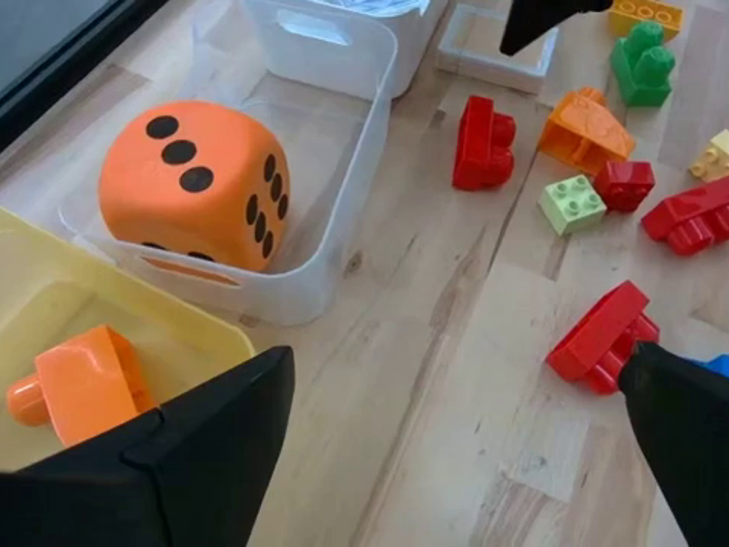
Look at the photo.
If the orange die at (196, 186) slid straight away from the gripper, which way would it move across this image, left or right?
left

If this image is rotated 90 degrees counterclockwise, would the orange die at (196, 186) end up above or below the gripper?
below

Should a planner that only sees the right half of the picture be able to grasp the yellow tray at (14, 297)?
no

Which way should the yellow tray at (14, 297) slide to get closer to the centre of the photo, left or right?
right

